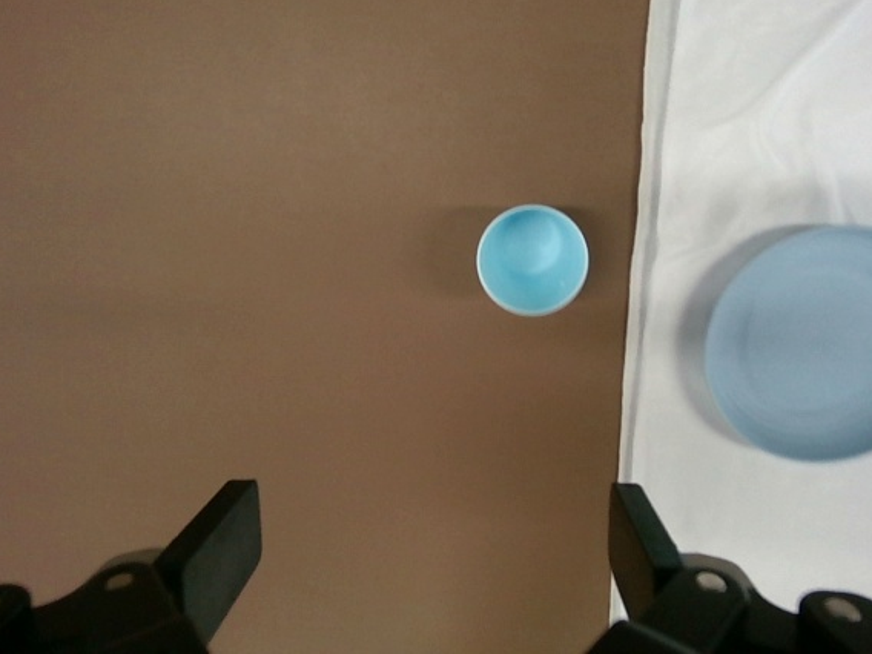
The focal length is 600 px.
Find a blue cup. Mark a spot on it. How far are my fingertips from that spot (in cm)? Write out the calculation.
Where the fingertips would meet: pixel (434, 517), depth ≈ 16.4 cm
Blue cup: pixel (533, 254), depth ≈ 47.6 cm
Forward = object depth - fingertip depth = 47.6 - 16.4 = 31.2 cm
Right of the fingertips ≈ 6.0 cm
Down from the fingertips ≈ -9.3 cm
Straight-line distance = √(forward² + right² + down²) = √(31.2² + 6.0² + (-9.3)²) = 33.1 cm
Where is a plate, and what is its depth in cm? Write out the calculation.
Position in the image: (832, 335)
Edges: (831, 227), (831, 458)
Apparent size = 458 - 227 = 231 px
Physical size ≈ 19.3 cm
Distance = focal length × physical size / apparent size = 600 × 19.3 / 231 = 50.1 cm
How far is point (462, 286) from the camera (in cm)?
50.2
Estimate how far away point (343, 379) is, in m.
0.527
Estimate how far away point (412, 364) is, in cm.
52.0
